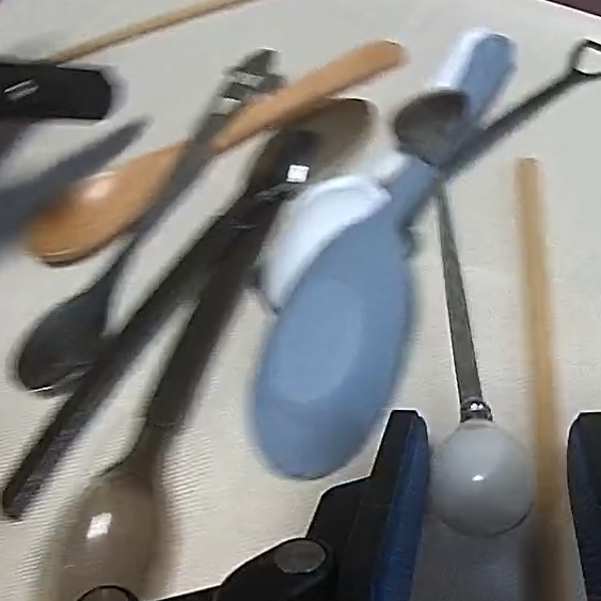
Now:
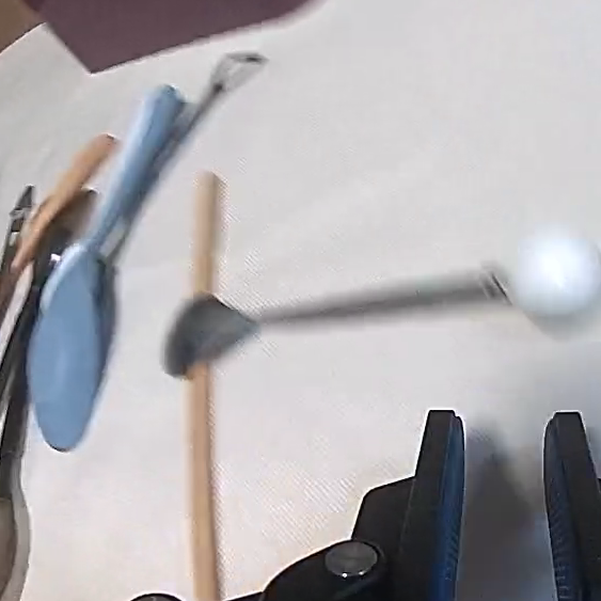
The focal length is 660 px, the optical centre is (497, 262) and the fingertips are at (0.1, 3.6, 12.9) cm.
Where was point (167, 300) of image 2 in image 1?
[487, 324]
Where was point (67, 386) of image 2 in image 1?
[342, 393]
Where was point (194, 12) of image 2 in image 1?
out of view
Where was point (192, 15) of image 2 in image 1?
out of view
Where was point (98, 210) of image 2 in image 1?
[381, 139]
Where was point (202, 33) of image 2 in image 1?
out of view
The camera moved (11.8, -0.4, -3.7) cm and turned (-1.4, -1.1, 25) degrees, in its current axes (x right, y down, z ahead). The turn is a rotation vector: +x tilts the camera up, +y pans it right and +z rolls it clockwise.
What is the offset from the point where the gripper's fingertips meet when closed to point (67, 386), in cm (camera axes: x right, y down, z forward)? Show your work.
Same point in image 1: (342, 393)
Lens distortion: too large to triangulate
Estimated depth: about 17.3 cm
Right of the camera: about -13.5 cm
Down from the camera: about 3.9 cm
Offset = (right, down, depth) - fingertips = (-13.5, 3.9, 17.3) - (0.1, 3.6, 12.9) = (-13.6, 0.3, 4.4) cm
Between the fingers? no
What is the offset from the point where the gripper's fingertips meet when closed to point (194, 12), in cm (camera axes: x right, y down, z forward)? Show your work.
Same point in image 1: out of view, so can't triangulate
Estimated depth: about 27.1 cm
Right of the camera: about -14.3 cm
Down from the camera: about -11.8 cm
Offset = (right, down, depth) - fingertips = (-14.3, -11.8, 27.1) - (0.1, 3.6, 12.9) = (-14.4, -15.4, 14.2) cm
Between the fingers? no
